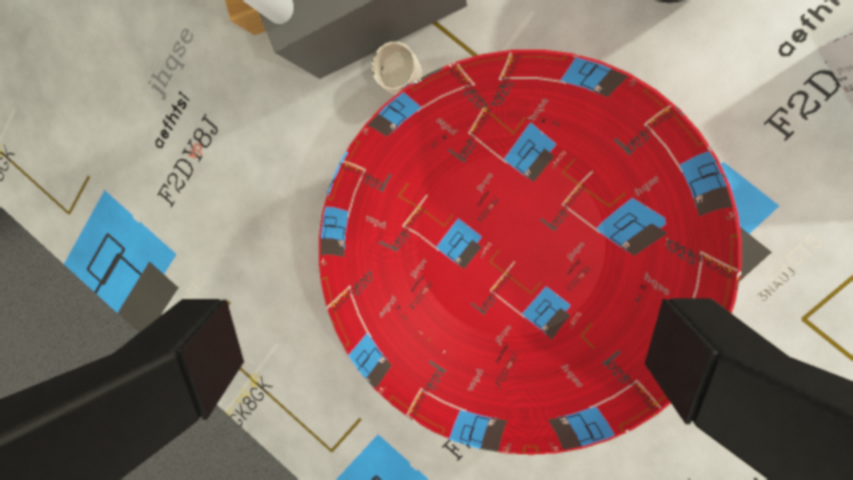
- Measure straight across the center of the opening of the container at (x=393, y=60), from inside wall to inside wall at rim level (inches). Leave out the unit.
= 1.2
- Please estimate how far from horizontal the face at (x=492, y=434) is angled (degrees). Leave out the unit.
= 72
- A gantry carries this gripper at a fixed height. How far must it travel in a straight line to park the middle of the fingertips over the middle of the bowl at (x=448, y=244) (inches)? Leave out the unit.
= 1.0
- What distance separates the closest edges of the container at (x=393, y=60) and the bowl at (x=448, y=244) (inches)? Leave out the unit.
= 1.5
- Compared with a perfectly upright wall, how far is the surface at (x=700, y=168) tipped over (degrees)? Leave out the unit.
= 19
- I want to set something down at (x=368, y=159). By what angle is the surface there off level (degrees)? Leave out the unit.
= 63
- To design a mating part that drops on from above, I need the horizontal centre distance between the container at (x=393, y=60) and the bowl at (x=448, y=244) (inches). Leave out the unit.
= 6.3
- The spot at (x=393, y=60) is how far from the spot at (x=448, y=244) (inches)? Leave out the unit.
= 5.9
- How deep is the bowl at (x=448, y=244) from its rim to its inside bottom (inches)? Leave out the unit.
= 2.8
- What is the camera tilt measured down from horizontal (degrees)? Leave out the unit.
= 76
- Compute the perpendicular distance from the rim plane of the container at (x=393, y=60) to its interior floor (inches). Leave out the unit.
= 0.7
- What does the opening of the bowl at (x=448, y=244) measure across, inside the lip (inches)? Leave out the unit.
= 9.6
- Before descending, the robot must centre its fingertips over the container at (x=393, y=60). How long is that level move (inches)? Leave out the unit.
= 5.3
